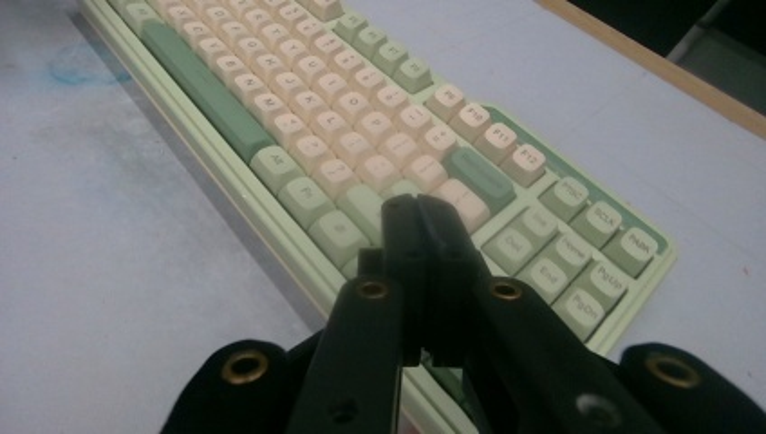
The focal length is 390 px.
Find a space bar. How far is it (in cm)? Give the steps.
Location: (246, 136)
Opposite edges: (192, 100), (216, 78)
Size in the image = √((216 − 192)² + (100 − 78)²) = 33 px
Physical size ≈ 1.7 cm
Distance from the camera = focal length × physical size / size in the image = 390 × 1.7 / 33 = 20.1 cm
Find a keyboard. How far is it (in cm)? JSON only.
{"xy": [320, 122], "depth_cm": 20.1}
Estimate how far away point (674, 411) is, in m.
0.052
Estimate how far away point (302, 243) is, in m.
0.168
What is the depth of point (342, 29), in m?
0.249
